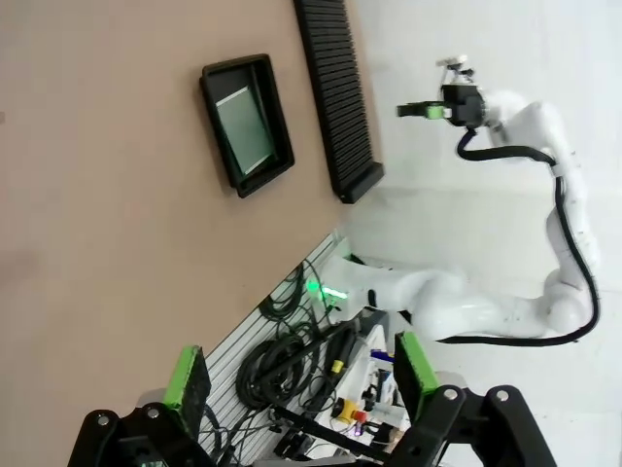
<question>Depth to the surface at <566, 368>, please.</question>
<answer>around 188.0 cm</answer>
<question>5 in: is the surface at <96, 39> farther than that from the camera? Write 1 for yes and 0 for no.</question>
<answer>1</answer>
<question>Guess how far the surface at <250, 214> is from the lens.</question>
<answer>around 54.5 cm</answer>
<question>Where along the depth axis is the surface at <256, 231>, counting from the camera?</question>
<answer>around 56.1 cm</answer>
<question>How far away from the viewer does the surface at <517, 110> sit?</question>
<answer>around 63.4 cm</answer>
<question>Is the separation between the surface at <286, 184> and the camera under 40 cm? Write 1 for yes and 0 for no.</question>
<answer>0</answer>
